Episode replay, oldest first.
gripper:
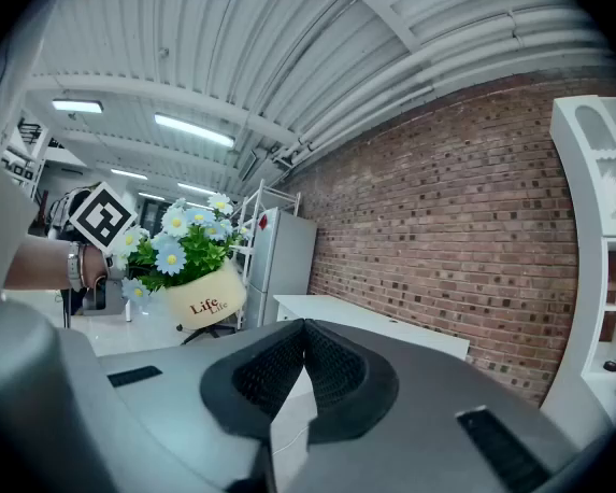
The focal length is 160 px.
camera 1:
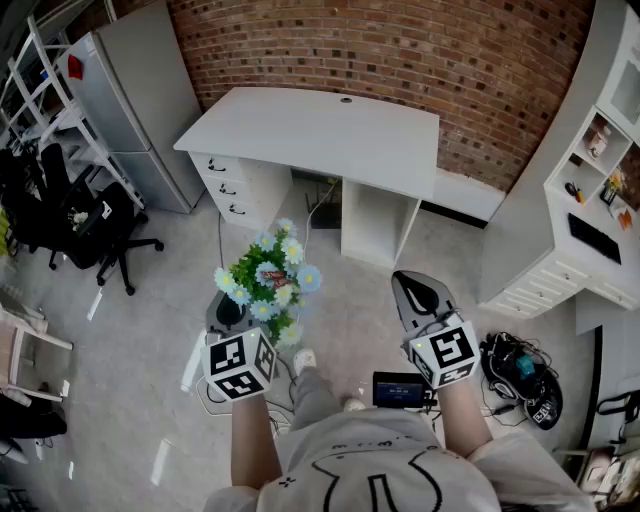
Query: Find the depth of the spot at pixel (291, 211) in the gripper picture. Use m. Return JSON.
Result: {"answer_m": 2.45}
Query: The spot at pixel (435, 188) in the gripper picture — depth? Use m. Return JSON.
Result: {"answer_m": 0.92}
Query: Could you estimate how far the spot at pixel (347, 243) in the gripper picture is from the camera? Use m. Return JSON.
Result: {"answer_m": 1.53}
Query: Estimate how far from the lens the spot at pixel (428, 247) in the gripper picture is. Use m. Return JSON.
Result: {"answer_m": 0.93}
